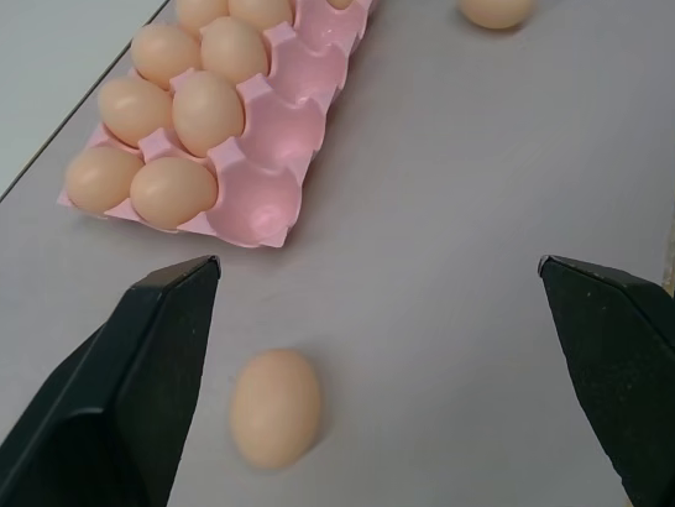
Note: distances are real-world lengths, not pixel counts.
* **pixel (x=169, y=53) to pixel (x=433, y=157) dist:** 17 cm
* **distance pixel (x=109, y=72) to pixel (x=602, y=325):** 37 cm
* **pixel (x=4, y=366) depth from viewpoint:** 25 cm
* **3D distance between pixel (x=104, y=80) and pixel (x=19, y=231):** 12 cm
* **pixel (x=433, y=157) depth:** 27 cm
